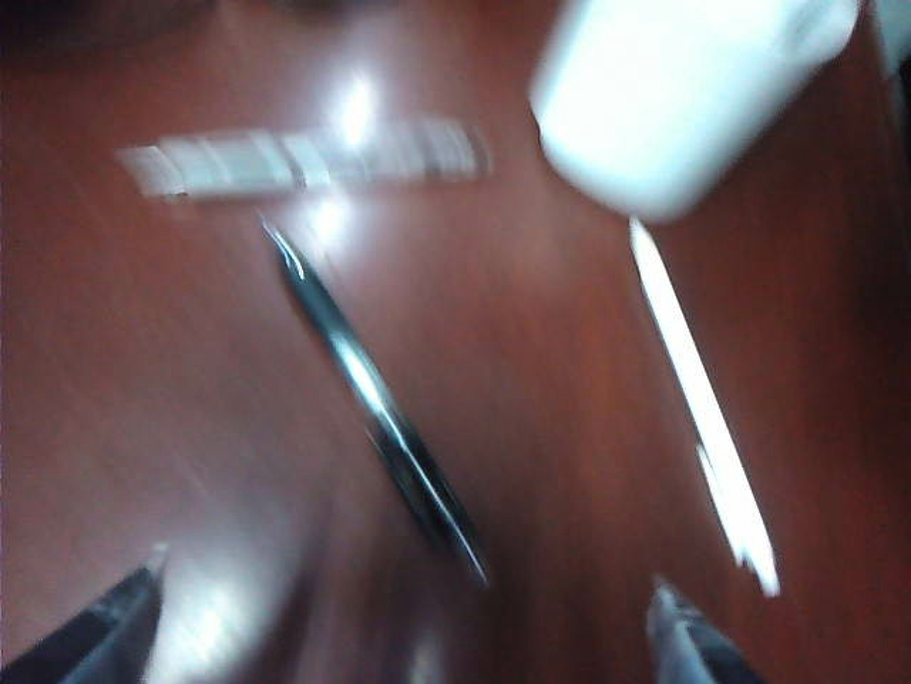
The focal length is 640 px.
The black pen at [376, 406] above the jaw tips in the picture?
Yes.
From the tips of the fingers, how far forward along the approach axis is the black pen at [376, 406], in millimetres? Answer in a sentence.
The forward offset of the black pen at [376, 406] from the gripper's fingertips along the approach axis is 126 mm.
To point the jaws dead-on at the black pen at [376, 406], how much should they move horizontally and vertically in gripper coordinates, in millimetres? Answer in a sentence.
In the gripper's own frame, pointing the fingers straight at the black pen at [376, 406] calls for a shift of 25 mm left and 52 mm down.
